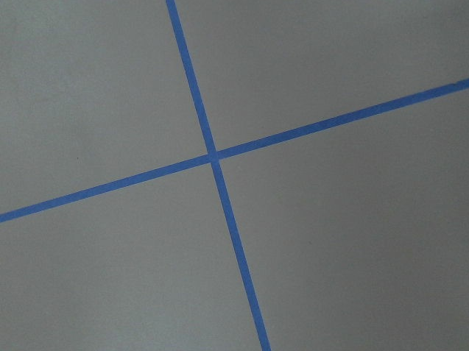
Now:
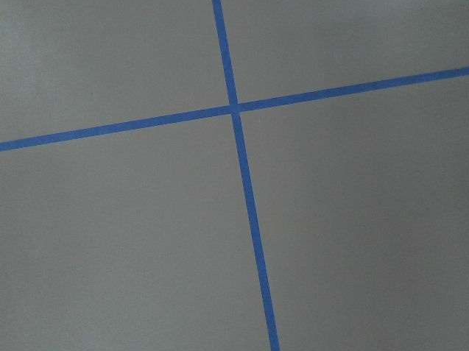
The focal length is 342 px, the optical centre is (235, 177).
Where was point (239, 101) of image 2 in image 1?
[217, 149]
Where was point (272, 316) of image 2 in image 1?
out of view
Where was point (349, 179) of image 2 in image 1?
[340, 217]
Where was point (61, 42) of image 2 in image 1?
[44, 112]
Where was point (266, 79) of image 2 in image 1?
[242, 122]
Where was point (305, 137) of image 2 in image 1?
[289, 179]
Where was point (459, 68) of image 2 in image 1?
[455, 83]
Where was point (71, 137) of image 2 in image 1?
[64, 202]
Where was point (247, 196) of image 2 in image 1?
[235, 244]
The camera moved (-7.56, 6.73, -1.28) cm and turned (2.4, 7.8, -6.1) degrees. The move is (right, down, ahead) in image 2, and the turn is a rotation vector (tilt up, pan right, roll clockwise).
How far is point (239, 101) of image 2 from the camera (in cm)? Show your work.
Same point in image 1: (217, 149)
Lens distortion: small
Corrected for the turn = (217, 149) rotated by (-2.4, -7.8, 6.1) degrees = (172, 159)
Disparity in x = 172 - 239 = -67 px
Pixels from centre = 172 - 235 = -63 px
Depth = (focal length * move right - pixels from centre * move ahead) / disparity = (342 * (-7.56) - (-63) * (-1.28)) / (-67) = (-2585.52 - 80.64) / (-67) = -2666.16 / (-67) = 39.8 cm
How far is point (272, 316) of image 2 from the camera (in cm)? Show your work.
Same point in image 1: out of view, so can't triangulate
Estimated depth: about 39.2 cm
